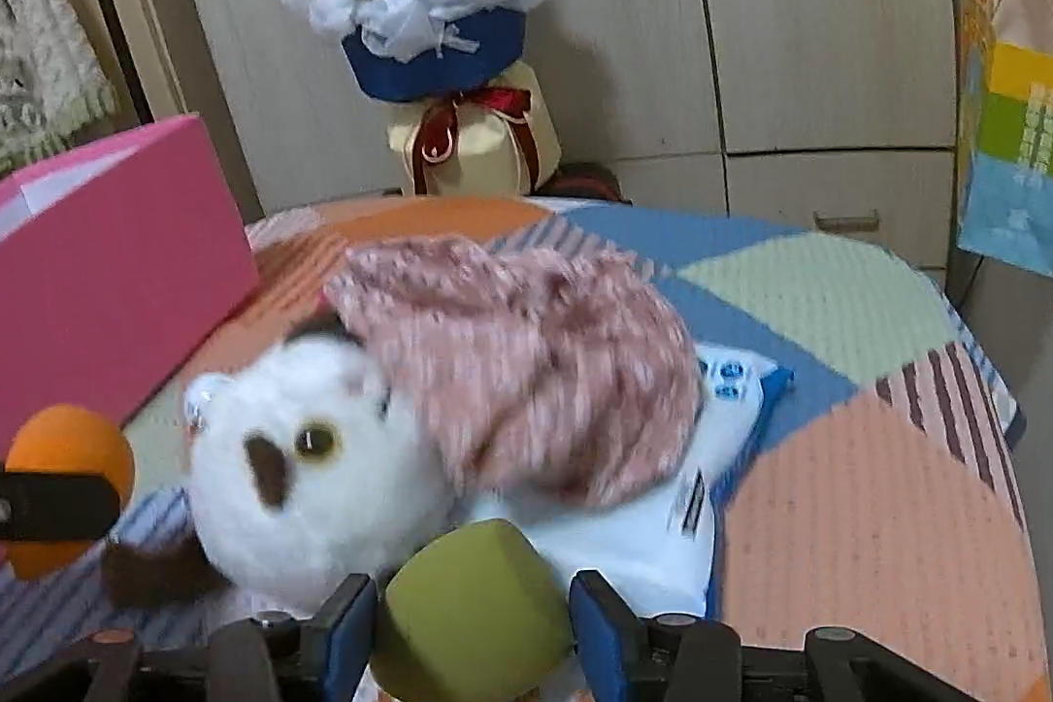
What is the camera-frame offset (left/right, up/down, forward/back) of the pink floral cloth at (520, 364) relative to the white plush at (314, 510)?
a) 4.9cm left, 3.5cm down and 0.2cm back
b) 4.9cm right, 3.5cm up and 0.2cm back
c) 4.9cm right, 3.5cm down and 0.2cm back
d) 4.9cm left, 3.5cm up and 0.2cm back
b

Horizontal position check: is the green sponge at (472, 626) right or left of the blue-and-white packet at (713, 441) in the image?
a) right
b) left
b

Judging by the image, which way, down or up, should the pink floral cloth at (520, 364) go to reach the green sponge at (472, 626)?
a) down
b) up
a

